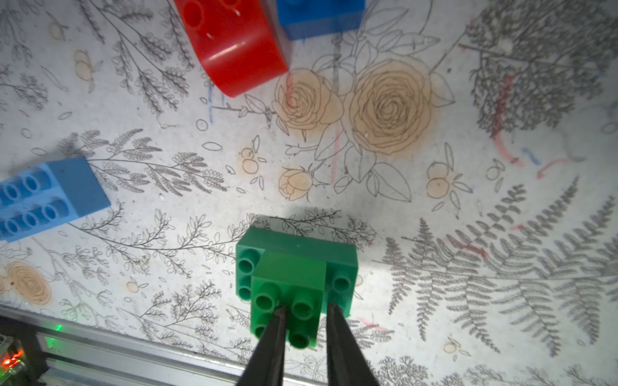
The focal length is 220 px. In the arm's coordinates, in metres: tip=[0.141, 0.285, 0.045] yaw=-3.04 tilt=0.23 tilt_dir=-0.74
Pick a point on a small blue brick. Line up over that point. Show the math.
Small blue brick: at (307, 18)
Spot straight below the gripper: (307, 316)
Error right in the picture ≈ -0.004 m
Error up in the picture ≈ 0.111 m
Picture right, in the arm's axes = (cos(yaw), sin(yaw)) = (cos(-3.04), sin(-3.04)) = (-0.995, -0.101)
Picture up, in the arm's axes = (-sin(yaw), cos(yaw)) = (0.101, -0.995)
Move = error right × picture right + error up × picture up = -0.004 × (-0.995, -0.101) + 0.111 × (0.101, -0.995) = (0.015, -0.110) m
Target = tip + move = (0.141, 0.285) + (0.015, -0.110) = (0.156, 0.175) m
Distance to move = √(0.015² + (-0.110)²) = 0.111 m
Lined up before the move (within 0.02 m)? 0.111 ≥ 0.02, so no
